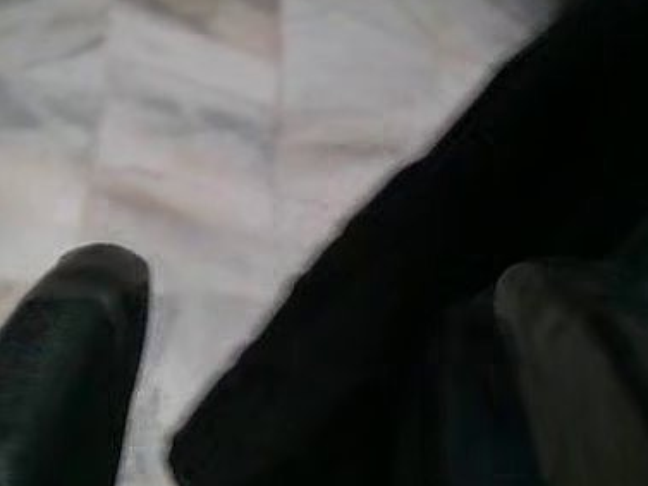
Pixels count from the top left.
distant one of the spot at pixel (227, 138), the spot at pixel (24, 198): The spot at pixel (227, 138).
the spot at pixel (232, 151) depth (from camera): 1.086 metres.
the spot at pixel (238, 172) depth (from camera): 1.064 metres.
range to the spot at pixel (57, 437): 0.060 metres.
